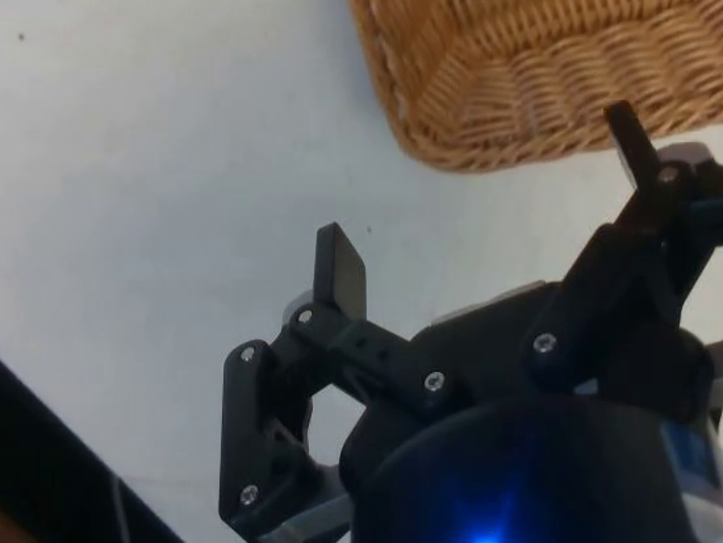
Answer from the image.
Camera-to-point at (232, 324) range?
Answer: 538 millimetres
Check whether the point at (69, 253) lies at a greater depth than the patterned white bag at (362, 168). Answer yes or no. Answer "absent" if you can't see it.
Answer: absent
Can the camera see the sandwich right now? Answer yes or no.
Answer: no
